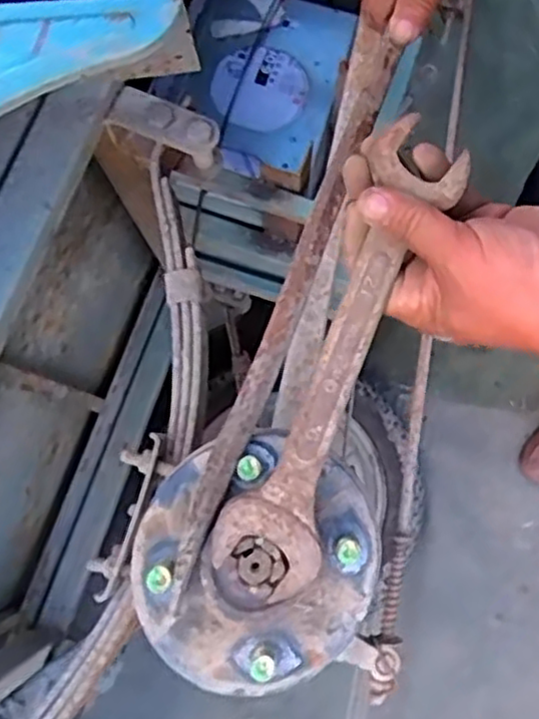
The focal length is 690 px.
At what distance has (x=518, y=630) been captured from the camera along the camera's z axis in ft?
3.619

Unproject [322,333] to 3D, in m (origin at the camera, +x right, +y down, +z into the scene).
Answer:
(0.042, -0.022, 0.529)

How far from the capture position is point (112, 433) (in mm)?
1106

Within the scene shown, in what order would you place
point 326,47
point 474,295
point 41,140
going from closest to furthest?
1. point 474,295
2. point 41,140
3. point 326,47

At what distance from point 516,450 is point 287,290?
857 millimetres

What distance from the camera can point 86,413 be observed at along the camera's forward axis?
1101 millimetres

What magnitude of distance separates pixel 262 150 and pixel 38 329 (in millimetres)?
320

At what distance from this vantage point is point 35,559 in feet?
3.583

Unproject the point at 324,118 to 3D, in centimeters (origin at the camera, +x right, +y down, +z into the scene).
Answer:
(6.3, -28.0, 76.9)

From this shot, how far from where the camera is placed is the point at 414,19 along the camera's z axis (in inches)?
16.41

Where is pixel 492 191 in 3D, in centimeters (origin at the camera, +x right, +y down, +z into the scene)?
(41.1, -31.3, 120.0)

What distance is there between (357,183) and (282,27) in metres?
0.538

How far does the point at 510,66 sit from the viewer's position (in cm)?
121.0

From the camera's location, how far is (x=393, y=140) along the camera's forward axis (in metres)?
0.336

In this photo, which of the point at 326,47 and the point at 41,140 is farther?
the point at 326,47

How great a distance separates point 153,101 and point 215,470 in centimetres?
31.1

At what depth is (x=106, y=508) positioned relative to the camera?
3.572 feet

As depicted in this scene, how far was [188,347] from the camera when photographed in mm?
528

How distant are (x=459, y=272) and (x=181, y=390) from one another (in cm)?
25.8

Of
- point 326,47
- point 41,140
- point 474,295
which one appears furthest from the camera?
point 326,47

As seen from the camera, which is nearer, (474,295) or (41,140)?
(474,295)

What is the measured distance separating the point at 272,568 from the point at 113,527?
749 mm
